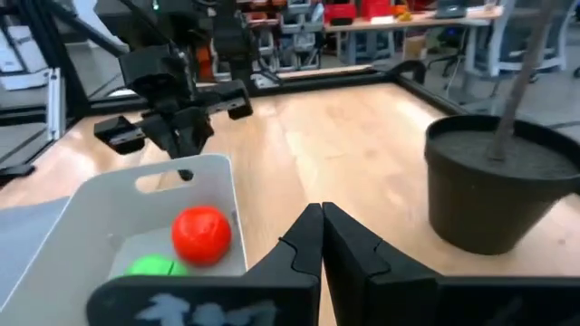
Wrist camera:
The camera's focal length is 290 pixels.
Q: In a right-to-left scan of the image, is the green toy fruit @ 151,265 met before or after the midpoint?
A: after
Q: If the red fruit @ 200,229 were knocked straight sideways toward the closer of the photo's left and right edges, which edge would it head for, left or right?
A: left
